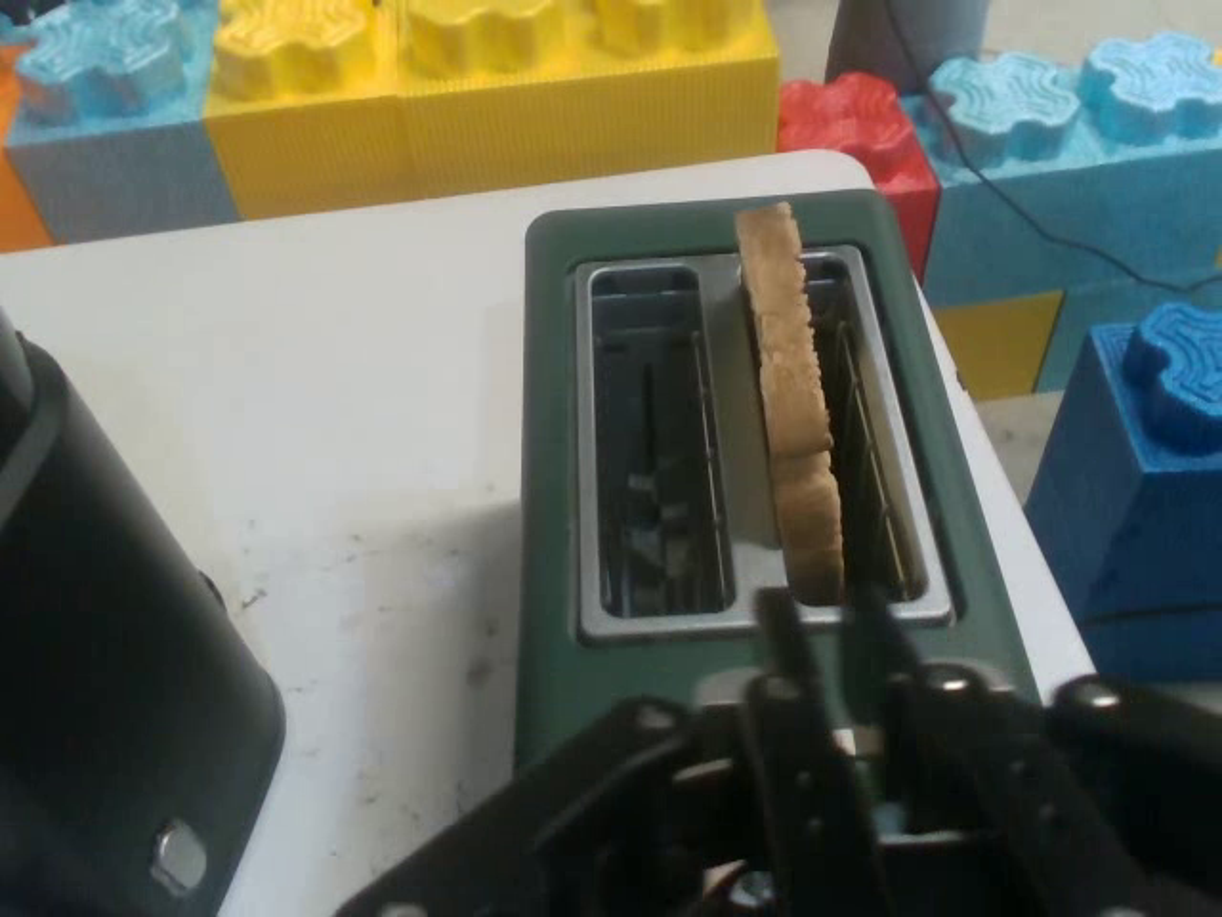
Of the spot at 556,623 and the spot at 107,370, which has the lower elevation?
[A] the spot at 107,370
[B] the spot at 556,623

[A] the spot at 107,370

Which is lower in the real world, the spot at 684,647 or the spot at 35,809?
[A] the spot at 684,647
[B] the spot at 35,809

[B] the spot at 35,809

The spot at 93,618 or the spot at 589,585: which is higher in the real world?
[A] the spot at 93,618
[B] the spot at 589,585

[B] the spot at 589,585

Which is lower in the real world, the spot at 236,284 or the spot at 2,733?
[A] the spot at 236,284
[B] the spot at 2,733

[A] the spot at 236,284

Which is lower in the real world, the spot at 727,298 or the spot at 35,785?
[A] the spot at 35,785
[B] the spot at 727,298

[A] the spot at 35,785

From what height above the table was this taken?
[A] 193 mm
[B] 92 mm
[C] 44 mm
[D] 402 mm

[D] 402 mm

